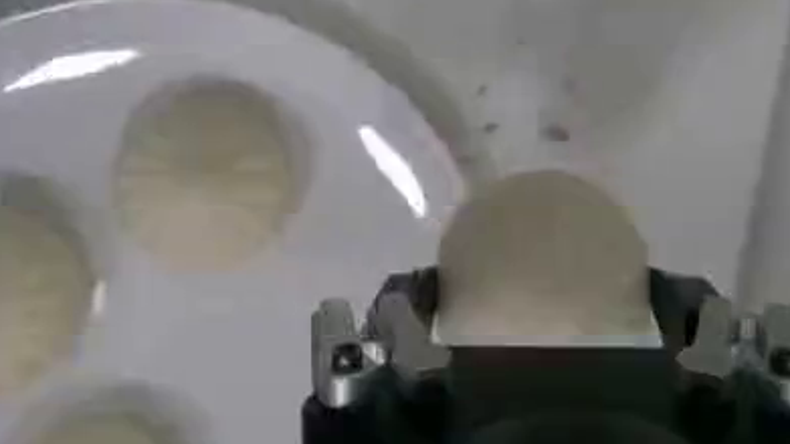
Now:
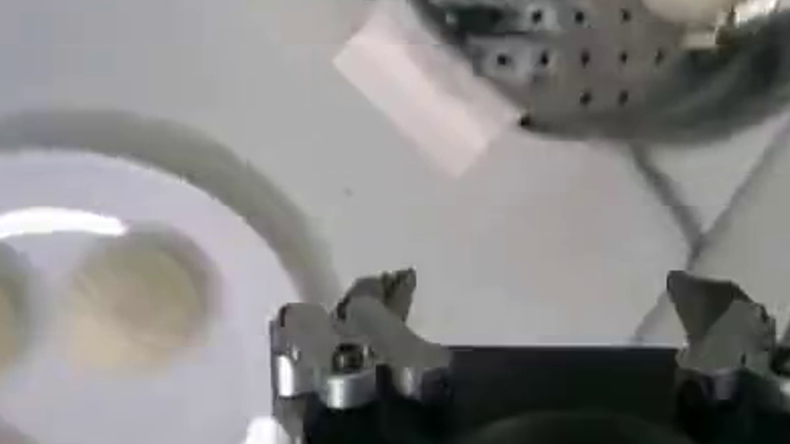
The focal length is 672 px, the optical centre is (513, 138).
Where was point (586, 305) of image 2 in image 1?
[729, 10]
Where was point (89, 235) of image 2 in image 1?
[110, 114]
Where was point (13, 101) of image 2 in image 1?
out of view
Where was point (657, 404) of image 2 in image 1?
on the gripper
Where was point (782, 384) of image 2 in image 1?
on the gripper
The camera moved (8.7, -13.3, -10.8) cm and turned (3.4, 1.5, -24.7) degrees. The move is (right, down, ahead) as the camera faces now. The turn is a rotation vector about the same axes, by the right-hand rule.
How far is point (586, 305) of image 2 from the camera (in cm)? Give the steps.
In image 1: (729, 10)
Lens distortion: small
Without the rotation = (729, 10) rotated by (-3.4, -1.5, 24.7) degrees = (734, 147)
Disparity in y = 147 - 305 = -158 px
Pixels from centre = 147 - 138 = 9 px
Depth = (focal length * move down - pixels from centre * move ahead) / disparity = (672 * (-13.3) - 9 * (-10.8)) / (-158) = (-8937.6 - (-97.2)) / (-158) = -8840.4 / (-158) = 56.0 cm
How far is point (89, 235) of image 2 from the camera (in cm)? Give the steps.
In image 1: (110, 114)
Lens distortion: small
Without the rotation = (110, 114) rotated by (-3.4, -1.5, 24.7) degrees = (129, -19)
Disparity in y = -19 - 235 = -254 px
Pixels from centre = -19 - 138 = -157 px
Depth = (focal length * move down - pixels from centre * move ahead) / disparity = (672 * (-13.3) - (-157) * (-10.8)) / (-254) = (-8937.6 - 1695.6) / (-254) = -10633.2 / (-254) = 41.9 cm
